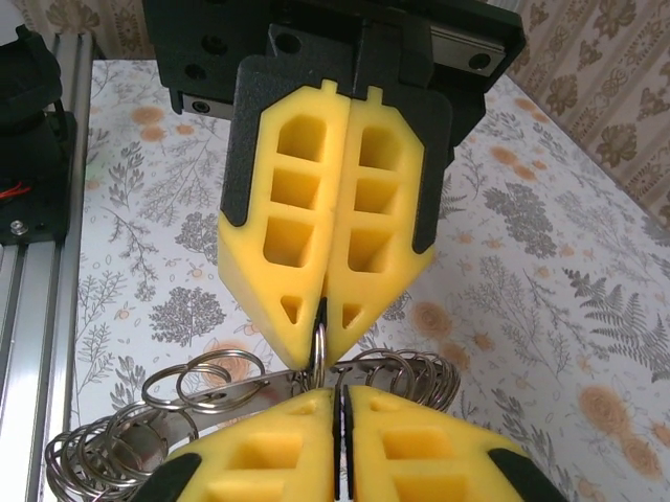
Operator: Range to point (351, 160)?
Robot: 9.5 centimeters
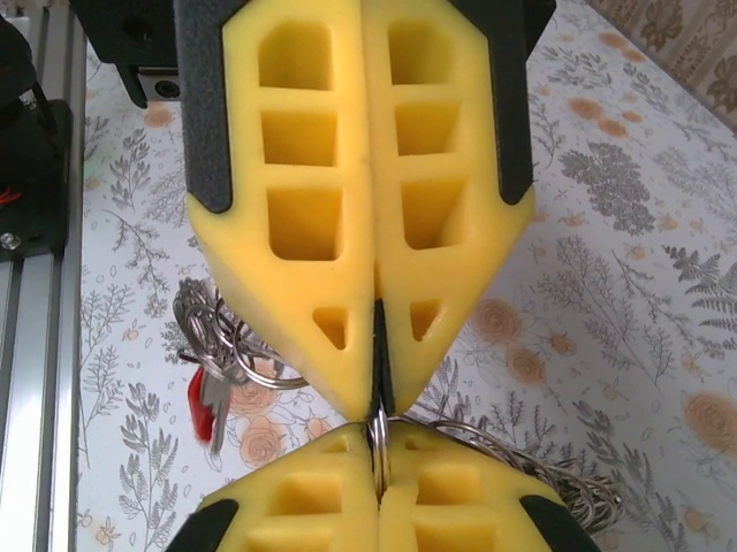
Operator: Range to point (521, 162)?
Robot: 7.0 centimeters
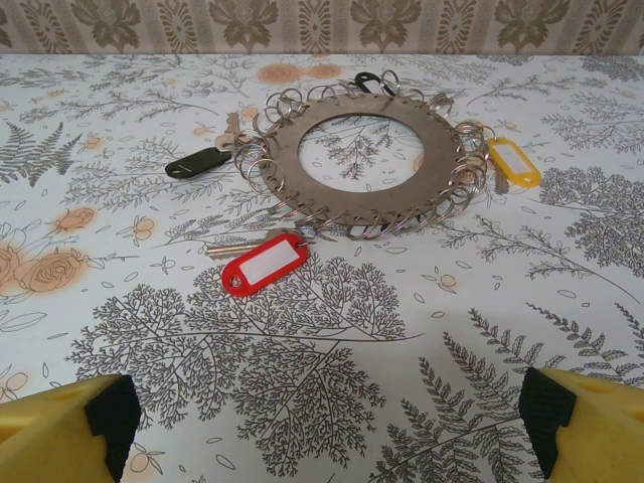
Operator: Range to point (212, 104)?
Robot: 32.1 centimeters
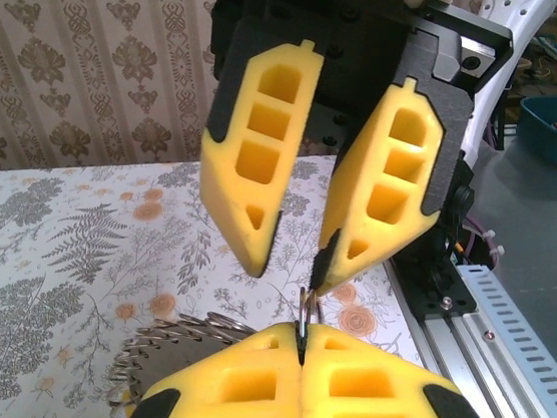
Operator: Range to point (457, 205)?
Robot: 38.7 centimeters
